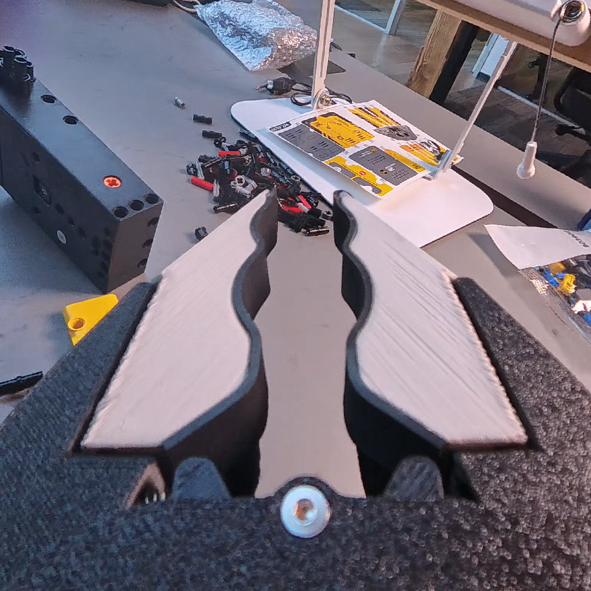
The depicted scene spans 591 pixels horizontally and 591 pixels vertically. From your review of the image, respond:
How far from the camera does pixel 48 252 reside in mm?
224

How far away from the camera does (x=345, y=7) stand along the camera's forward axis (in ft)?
13.096

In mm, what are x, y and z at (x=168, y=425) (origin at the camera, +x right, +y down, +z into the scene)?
(-19, 19, 69)

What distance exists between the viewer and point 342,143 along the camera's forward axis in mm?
363

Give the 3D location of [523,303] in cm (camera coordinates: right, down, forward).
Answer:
(16.0, 0.3, 29.4)

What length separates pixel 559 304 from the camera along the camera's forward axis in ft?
0.929

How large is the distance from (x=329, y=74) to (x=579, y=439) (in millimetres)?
549

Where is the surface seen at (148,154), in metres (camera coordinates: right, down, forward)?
(-0.107, -0.106, 0.302)

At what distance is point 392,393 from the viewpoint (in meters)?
0.073

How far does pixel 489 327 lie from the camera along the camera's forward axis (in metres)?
0.083

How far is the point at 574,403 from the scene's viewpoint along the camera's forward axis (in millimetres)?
70

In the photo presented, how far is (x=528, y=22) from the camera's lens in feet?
0.710

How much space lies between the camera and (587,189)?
465 millimetres

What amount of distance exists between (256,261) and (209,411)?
0.133ft
